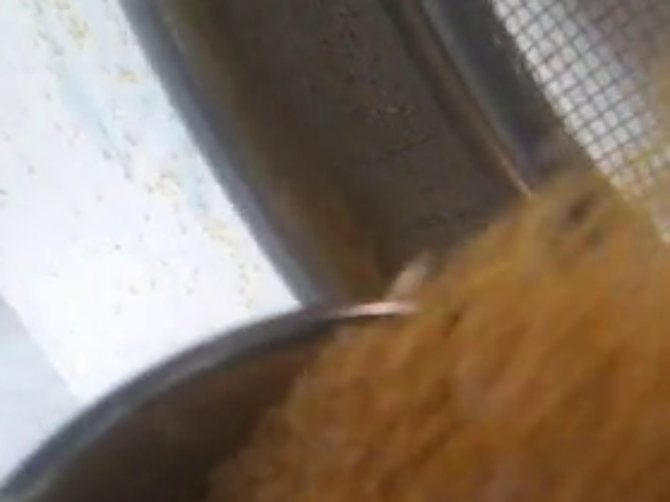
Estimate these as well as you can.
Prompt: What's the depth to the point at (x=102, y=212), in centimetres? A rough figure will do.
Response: 35 cm

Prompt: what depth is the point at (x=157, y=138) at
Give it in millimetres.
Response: 295 mm

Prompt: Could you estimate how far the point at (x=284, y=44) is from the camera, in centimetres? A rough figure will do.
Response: 16 cm

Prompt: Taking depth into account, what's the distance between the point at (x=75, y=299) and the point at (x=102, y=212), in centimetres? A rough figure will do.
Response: 7 cm

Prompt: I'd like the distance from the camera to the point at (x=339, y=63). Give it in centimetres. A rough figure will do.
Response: 16 cm

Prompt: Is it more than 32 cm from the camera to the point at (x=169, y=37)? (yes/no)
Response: no

